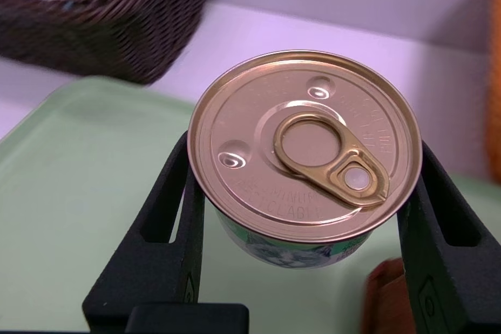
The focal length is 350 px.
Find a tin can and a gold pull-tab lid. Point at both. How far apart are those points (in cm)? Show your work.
Tin can: at (306, 155), depth ≈ 10.1 cm
Gold pull-tab lid: at (352, 176), depth ≈ 9.6 cm
Gap across the image ≈ 1.3 cm
Depth gap = 10.1 − 9.6 = 0.5 cm
Straight-line distance = √(gap across the image² + depth gap²) = √(1.3² + 0.5²) = 1.4 cm
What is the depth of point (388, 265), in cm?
16.9
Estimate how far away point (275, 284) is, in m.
0.205
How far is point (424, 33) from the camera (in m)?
0.335
